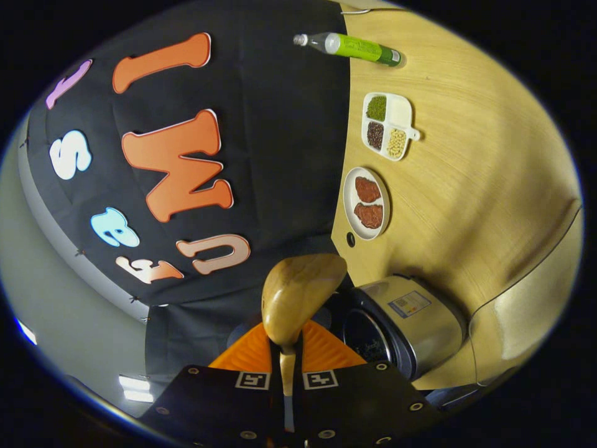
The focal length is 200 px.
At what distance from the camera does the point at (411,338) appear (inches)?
7.4 inches
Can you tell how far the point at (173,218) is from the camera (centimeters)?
61.8 centimeters
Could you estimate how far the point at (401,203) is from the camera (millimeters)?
423 millimeters
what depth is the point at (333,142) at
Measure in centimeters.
58.5 centimeters
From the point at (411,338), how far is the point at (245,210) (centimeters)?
64.3 centimeters
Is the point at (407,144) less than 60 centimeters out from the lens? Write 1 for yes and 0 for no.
1
